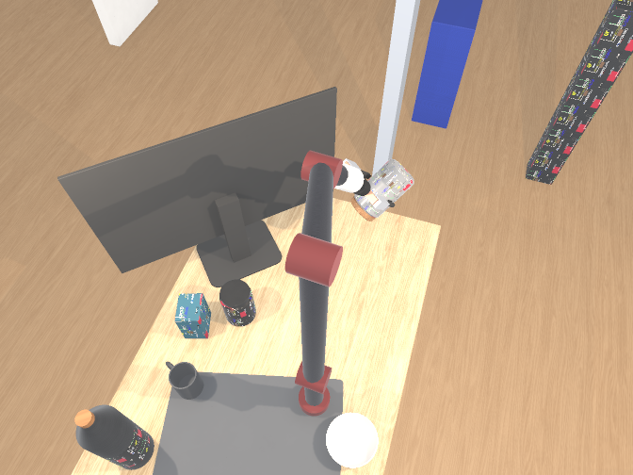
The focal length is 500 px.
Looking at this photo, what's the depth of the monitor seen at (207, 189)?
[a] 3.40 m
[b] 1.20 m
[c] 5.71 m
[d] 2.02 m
b
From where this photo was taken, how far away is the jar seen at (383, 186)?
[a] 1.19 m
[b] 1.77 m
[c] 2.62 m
a
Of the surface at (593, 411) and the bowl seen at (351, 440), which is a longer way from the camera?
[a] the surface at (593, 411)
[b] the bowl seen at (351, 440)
a
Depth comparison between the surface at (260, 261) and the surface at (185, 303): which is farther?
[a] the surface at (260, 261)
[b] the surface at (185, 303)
a
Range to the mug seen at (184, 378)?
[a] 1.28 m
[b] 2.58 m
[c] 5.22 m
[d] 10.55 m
a
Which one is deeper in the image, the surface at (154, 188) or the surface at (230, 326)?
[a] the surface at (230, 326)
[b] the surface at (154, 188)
a
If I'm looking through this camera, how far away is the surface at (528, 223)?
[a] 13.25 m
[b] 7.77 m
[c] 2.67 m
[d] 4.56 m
c
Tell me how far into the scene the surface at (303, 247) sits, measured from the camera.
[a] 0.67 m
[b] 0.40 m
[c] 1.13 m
a
